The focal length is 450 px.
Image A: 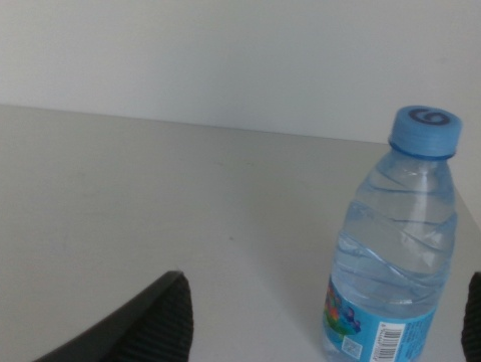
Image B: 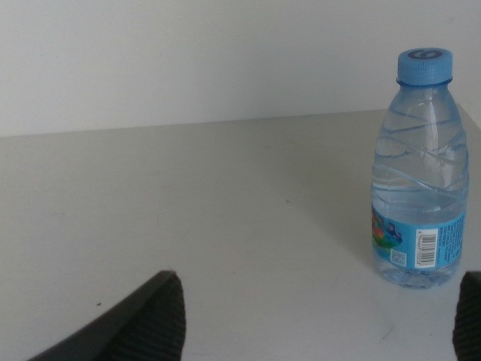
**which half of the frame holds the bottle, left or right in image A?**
right

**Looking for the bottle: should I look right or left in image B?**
right

